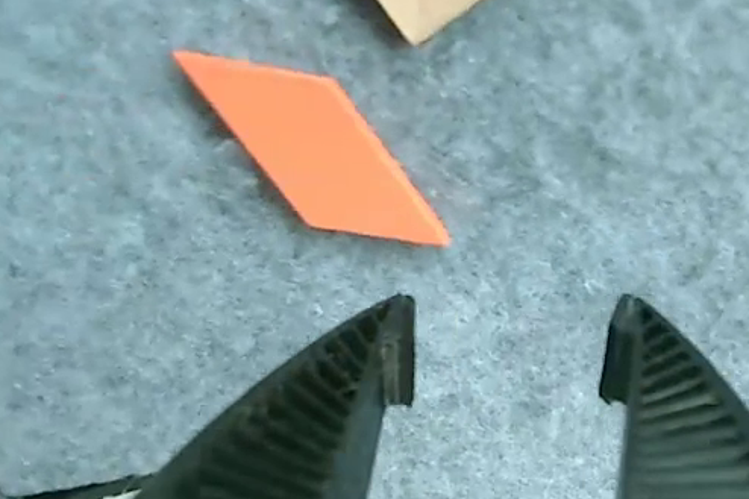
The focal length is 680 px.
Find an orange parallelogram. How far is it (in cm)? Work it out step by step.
Location: (310, 144)
Edge pixels: (269, 181), (358, 110)
Size in pixels = sqrt((358 - 269)**2 + (181 - 110)**2) = 114 px
Real size ~ 2.6 cm
Depth = focal length * real size / size in pixels = 680 * 2.6 / 114 = 15.5 cm
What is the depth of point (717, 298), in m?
0.18
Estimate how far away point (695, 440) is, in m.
0.09
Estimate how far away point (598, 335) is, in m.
0.18
